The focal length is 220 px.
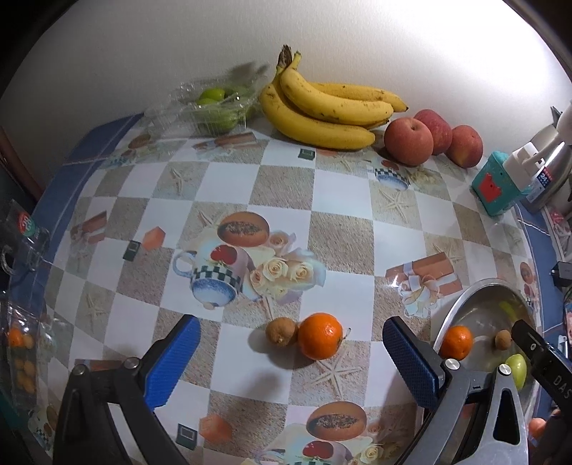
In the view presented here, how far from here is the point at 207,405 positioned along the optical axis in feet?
0.474

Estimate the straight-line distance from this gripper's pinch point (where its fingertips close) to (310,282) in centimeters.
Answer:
6.6

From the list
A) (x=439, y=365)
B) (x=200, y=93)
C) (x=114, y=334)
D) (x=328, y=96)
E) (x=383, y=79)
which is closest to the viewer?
(x=439, y=365)

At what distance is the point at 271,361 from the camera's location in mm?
165

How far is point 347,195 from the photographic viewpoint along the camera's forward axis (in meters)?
0.234

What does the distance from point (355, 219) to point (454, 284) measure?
0.138 m

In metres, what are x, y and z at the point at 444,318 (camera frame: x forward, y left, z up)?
(0.179, -0.160, -0.069)

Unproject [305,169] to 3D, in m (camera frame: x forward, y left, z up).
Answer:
(0.250, -0.019, 0.099)

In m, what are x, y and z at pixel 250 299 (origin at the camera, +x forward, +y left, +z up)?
(0.188, 0.034, -0.041)

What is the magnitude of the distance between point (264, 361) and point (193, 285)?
0.093 metres

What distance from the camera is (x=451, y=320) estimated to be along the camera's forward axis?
0.483 feet

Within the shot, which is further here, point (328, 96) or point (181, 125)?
point (181, 125)

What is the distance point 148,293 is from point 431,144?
0.388 m

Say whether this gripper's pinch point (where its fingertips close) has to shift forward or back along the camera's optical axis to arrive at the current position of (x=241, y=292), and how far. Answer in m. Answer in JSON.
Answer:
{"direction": "forward", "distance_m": 0.059}

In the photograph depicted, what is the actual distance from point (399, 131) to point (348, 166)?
9.1 cm

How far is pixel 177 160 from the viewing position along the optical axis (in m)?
0.259

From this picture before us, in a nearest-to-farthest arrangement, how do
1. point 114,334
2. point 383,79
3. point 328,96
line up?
point 114,334 < point 328,96 < point 383,79

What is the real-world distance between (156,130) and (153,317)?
0.333 m

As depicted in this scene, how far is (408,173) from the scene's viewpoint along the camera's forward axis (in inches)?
10.21

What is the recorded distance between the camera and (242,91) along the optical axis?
10.96 inches

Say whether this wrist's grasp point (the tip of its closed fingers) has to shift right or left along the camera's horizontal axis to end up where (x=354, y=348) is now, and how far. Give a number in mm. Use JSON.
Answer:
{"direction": "right", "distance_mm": 56}

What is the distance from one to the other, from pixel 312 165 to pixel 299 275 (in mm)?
140

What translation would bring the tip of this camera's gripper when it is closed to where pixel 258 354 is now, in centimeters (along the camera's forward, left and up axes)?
(3.7, 2.6, -5.0)

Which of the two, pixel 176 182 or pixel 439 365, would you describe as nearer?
pixel 439 365

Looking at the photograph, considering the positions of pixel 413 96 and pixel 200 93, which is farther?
pixel 200 93

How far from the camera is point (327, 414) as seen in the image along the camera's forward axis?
0.145 metres

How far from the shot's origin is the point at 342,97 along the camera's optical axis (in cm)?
25.3
